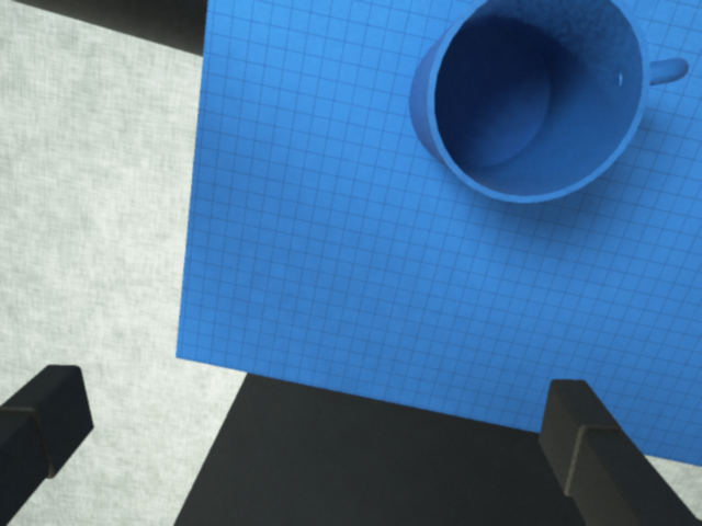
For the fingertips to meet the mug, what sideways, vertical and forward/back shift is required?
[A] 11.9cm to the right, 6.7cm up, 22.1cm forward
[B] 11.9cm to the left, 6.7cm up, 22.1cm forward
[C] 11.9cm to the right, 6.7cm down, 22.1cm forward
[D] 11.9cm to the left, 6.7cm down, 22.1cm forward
[A]

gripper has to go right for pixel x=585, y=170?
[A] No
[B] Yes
[B]

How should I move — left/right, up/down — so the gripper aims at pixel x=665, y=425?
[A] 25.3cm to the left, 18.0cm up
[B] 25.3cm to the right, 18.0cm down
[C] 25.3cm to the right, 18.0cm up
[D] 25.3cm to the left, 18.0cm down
[B]

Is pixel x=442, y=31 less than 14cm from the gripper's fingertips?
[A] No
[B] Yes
[A]

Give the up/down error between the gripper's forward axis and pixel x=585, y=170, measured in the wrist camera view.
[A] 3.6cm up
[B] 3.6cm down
[A]

